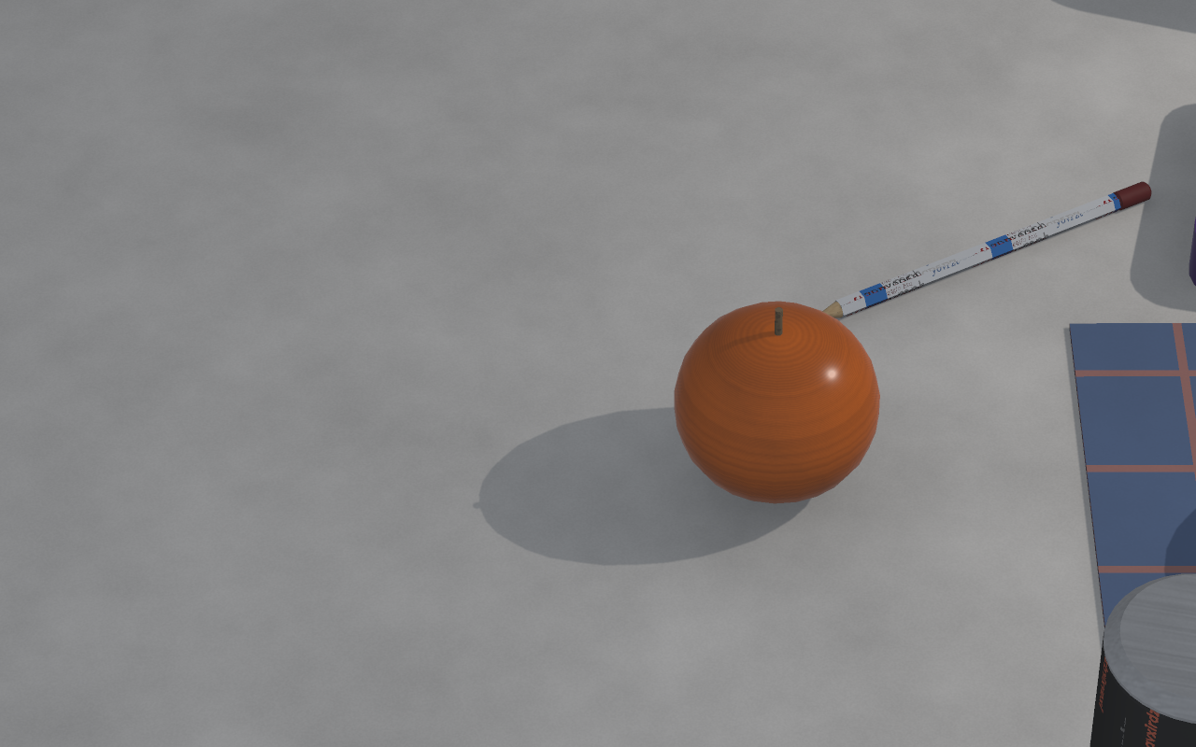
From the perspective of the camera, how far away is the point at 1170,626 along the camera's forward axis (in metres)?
0.93

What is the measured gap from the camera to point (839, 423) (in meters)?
1.11

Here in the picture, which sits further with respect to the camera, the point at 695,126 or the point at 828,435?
the point at 695,126

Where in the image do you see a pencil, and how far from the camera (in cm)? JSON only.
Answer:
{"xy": [989, 250], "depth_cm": 122.8}

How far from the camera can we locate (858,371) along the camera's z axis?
3.674 feet

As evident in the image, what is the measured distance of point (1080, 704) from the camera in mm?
1084

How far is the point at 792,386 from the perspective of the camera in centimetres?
110.7

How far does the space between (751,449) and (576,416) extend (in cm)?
9.0

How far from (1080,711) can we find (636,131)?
1.032ft

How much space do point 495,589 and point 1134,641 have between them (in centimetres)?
26.6

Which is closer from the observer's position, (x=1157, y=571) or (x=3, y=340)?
(x=1157, y=571)

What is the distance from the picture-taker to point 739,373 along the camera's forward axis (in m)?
1.11

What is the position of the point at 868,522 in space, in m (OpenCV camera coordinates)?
(0.088, 0.049, 1.142)

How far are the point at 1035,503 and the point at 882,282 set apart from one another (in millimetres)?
111

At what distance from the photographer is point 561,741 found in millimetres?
1076

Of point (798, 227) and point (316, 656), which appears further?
point (798, 227)

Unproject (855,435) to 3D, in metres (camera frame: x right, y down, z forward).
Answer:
(0.083, 0.020, 1.119)

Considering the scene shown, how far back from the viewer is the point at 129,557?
113.6cm
